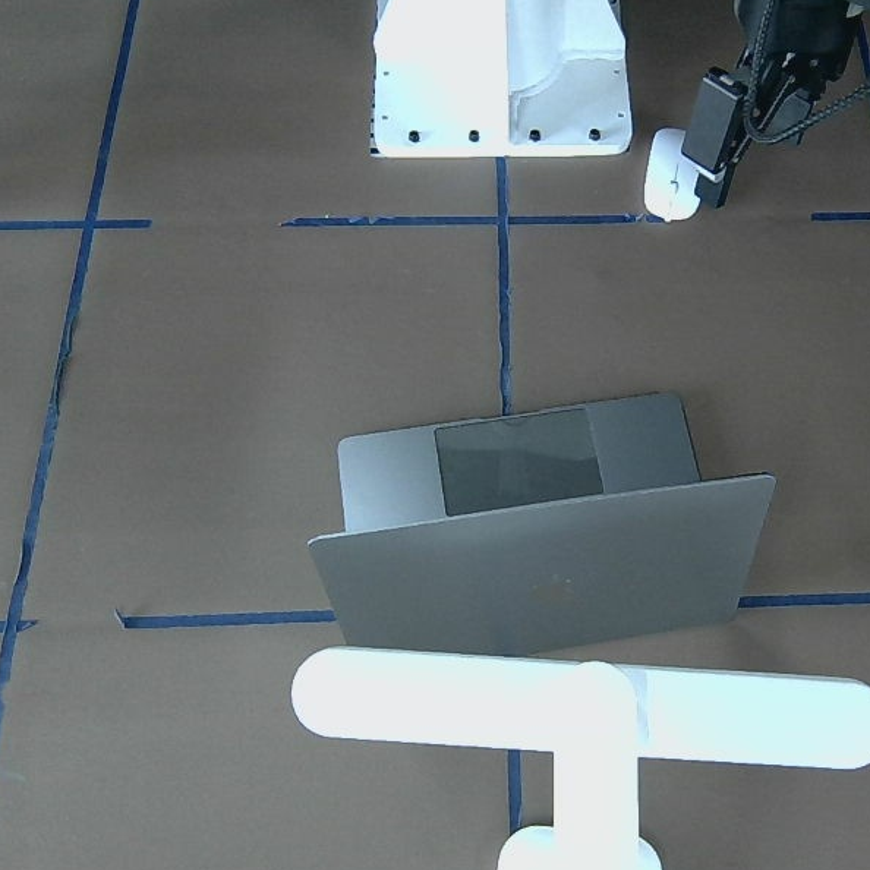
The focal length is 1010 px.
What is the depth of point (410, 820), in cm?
76.7
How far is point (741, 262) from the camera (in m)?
0.99
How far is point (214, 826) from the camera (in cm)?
75.5
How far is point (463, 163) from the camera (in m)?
1.02
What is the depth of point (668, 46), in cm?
110.3
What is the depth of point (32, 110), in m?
1.02
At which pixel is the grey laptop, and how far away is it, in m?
(576, 528), 0.665 m
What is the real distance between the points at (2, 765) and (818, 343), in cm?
77.6
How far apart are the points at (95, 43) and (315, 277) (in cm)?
38.9
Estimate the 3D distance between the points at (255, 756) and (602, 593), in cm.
29.9
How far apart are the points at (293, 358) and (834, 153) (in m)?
0.59
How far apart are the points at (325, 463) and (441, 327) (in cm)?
17.0
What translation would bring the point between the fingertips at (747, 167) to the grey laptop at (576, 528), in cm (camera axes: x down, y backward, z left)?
24.8, 3.5, 11.9
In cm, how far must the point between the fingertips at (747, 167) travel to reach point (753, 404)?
27.2
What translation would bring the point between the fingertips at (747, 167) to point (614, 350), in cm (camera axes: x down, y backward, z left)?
9.4, -24.3, 8.4
